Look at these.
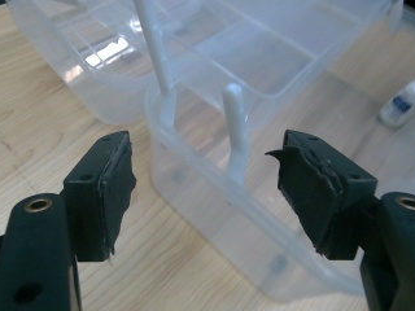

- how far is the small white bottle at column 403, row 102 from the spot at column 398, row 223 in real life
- The actual distance between the spot at column 398, row 223 and the small white bottle at column 403, row 102 is close to 336mm.
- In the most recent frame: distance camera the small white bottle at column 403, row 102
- The z-distance from the camera to the small white bottle at column 403, row 102 is 339mm.
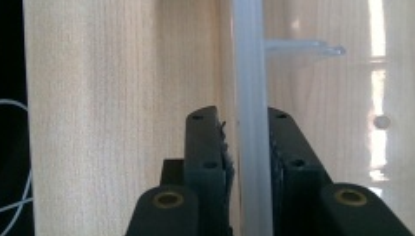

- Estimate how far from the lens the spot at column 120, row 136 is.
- In this image, the depth of the spot at column 120, row 136 is roughly 169mm.
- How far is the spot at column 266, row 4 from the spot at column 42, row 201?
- The distance of the spot at column 266, row 4 from the spot at column 42, row 201 is about 134mm.
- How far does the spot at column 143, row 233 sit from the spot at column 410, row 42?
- The spot at column 410, row 42 and the spot at column 143, row 233 sit about 158mm from each other.
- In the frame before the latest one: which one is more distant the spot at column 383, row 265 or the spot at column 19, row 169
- Of the spot at column 383, row 265 and the spot at column 19, row 169, the camera is farther from the spot at column 19, row 169.
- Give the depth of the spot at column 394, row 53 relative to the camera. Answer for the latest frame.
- The spot at column 394, row 53 has a depth from the camera of 170mm.
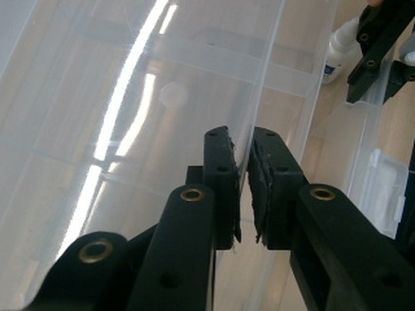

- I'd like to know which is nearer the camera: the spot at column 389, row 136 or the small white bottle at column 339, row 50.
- Out of the spot at column 389, row 136 and the small white bottle at column 339, row 50, closest to the camera is the small white bottle at column 339, row 50.
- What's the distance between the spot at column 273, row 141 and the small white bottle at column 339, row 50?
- Measured point to point, the spot at column 273, row 141 and the small white bottle at column 339, row 50 are 184mm apart.
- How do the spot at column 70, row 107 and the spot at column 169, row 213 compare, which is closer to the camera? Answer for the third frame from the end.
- From the camera's viewpoint, the closer of the spot at column 70, row 107 and the spot at column 169, row 213 is the spot at column 169, row 213.
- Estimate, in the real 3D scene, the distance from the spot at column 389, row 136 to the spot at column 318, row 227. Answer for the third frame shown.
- The actual distance between the spot at column 389, row 136 and the spot at column 318, row 227 is close to 276mm.
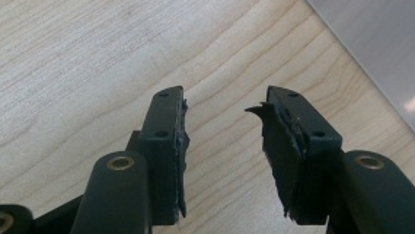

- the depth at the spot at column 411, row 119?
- The spot at column 411, row 119 lies at roughly 166mm from the camera.
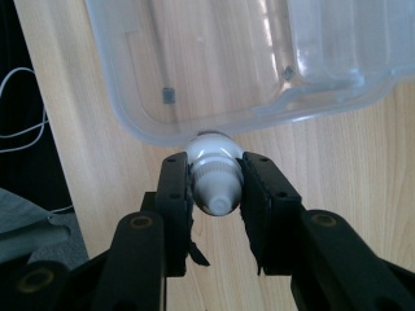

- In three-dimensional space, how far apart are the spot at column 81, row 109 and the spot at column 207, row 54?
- The 3D distance between the spot at column 81, row 109 and the spot at column 207, row 54 comes to 132mm.
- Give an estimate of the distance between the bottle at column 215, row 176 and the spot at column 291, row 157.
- The distance from the bottle at column 215, row 176 to the spot at column 291, row 157 is 219mm.
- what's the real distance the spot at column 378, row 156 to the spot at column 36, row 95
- distance from the spot at column 378, row 156 to the spot at column 36, row 95 is roughly 378mm
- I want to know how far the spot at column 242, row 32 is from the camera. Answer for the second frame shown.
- Looking through the camera, the spot at column 242, row 32 is about 66mm away.
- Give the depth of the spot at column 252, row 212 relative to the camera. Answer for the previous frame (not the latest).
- Along the camera's viewing axis, the spot at column 252, row 212 is 148mm out.
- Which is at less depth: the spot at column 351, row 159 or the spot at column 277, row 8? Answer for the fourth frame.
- In the comparison between the spot at column 351, row 159 and the spot at column 277, row 8, the closer to the camera is the spot at column 351, row 159.
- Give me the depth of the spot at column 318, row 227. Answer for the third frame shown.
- The spot at column 318, row 227 lies at roughly 62mm from the camera.
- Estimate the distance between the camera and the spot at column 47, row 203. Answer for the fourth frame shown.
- The spot at column 47, row 203 has a depth from the camera of 137mm.
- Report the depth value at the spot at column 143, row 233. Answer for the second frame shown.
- From the look of it, the spot at column 143, row 233 is 61mm from the camera.
